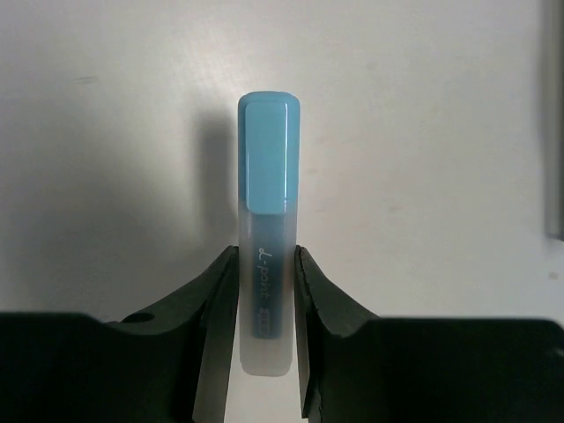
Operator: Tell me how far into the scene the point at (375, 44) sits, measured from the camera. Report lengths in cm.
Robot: Somewhere near 19.8 cm.
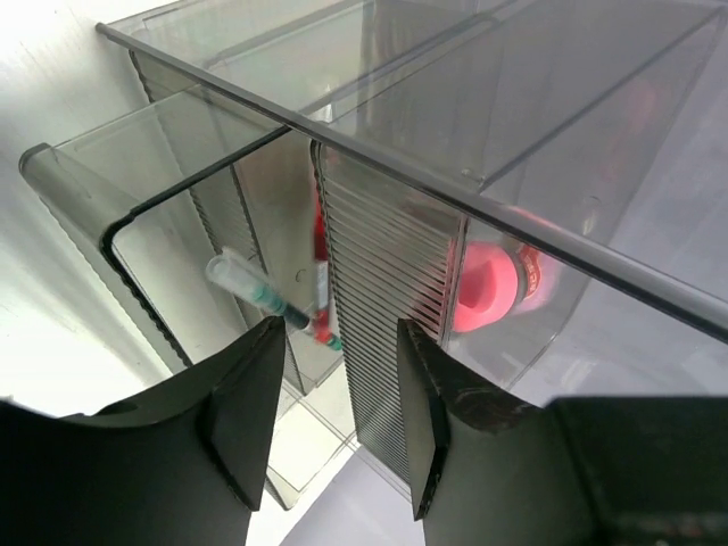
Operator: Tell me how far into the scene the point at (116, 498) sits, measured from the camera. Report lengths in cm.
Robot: Somewhere near 5.5 cm.
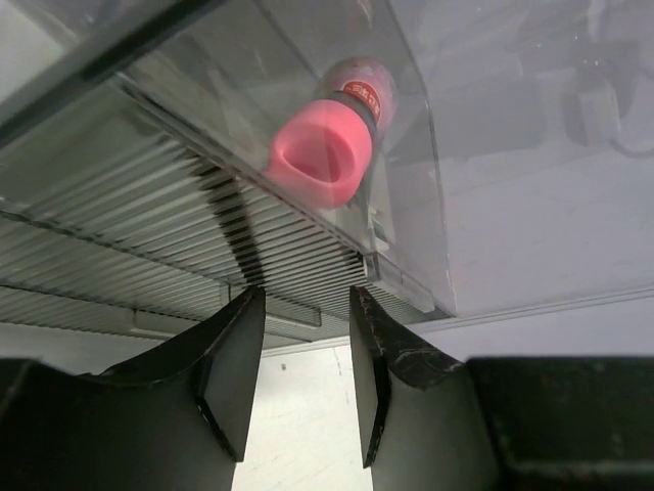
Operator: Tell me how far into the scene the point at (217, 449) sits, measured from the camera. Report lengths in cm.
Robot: Somewhere near 8.5 cm.
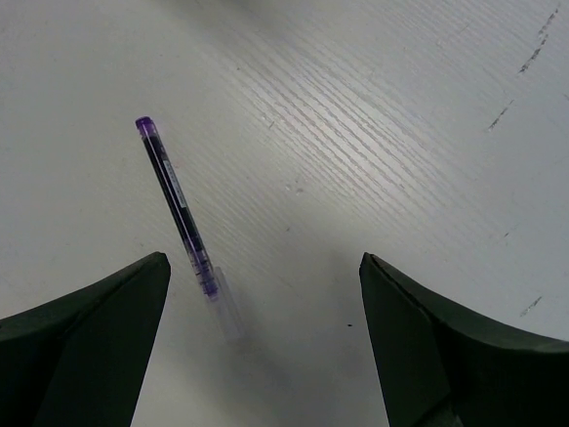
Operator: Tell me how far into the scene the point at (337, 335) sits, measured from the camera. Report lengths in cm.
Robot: Somewhere near 22.1 cm.
